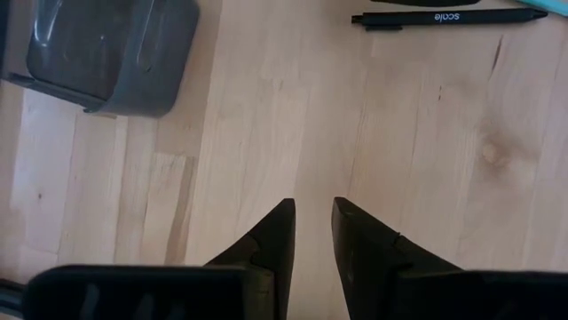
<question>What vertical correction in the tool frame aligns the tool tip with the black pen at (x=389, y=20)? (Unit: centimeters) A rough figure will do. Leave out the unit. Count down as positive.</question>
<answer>-8</answer>
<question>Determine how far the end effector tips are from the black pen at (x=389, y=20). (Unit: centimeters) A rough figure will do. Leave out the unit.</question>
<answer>20</answer>
